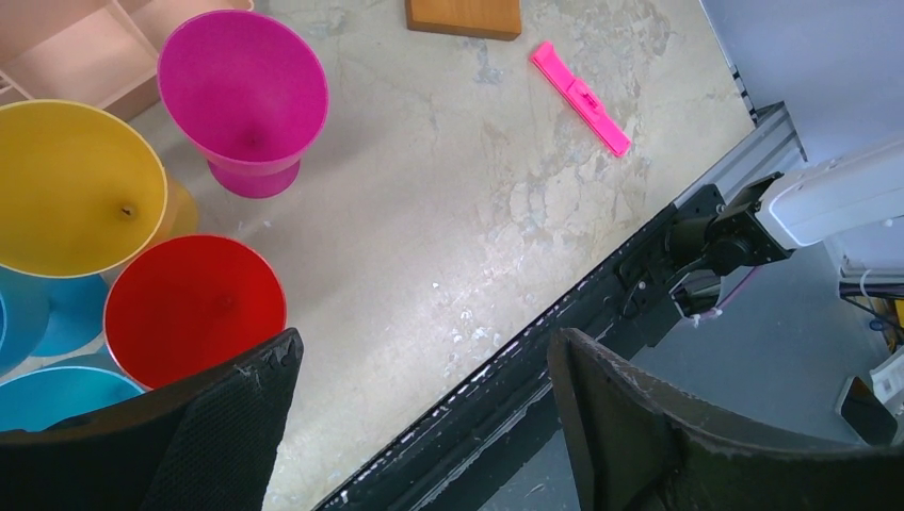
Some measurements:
1. Panning which way, right or left, would be sensible if you want the magenta cup at 240,69 centred in the shot?
[A] right [B] left
[B] left
2. Moving from the magenta cup at 240,69 to the yellow cup at 92,202, does the horizontal pixel coordinate increase?
[A] no [B] yes
[A] no
